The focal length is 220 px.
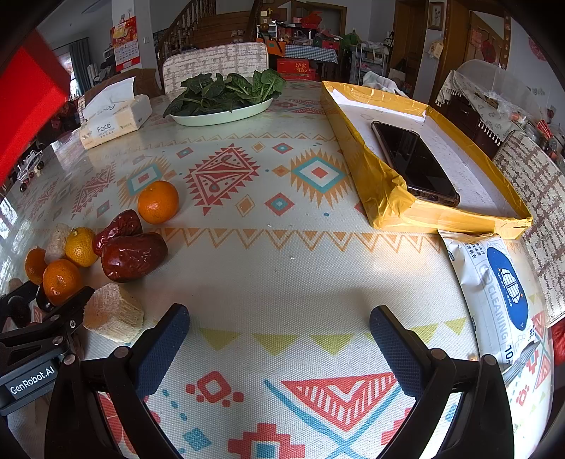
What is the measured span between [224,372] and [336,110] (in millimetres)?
265

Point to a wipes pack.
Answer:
(494,293)

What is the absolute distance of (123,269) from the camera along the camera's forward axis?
10.8 centimetres

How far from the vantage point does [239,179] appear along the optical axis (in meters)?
0.185

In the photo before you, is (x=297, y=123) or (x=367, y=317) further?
(x=297, y=123)

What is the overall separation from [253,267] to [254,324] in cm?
3.6

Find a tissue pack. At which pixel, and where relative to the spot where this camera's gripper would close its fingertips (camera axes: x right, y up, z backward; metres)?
[113,119], offset (-0.295, 0.256, -0.122)

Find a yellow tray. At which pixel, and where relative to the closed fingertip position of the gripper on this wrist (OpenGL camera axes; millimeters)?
(384,197), offset (67, 67, 2)

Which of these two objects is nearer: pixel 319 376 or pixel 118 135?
pixel 319 376

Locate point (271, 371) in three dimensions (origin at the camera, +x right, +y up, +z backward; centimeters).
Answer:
(-0.4, -6.5, -9.7)

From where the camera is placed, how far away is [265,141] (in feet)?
0.748

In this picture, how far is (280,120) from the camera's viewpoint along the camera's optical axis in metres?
0.268

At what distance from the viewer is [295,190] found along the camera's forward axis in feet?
0.577

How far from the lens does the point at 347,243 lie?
5.68 inches

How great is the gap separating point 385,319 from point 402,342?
0.062ft

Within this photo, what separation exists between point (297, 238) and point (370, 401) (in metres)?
0.113

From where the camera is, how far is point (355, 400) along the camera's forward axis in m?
0.085

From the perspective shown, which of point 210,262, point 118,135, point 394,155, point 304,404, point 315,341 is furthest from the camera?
point 118,135

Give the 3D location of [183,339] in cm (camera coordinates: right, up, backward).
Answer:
(-5.1, -5.1, -9.9)

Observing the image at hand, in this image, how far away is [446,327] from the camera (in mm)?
104

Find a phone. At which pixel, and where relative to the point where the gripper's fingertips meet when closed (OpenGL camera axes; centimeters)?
(415, 162), offset (14.7, 12.4, -6.1)
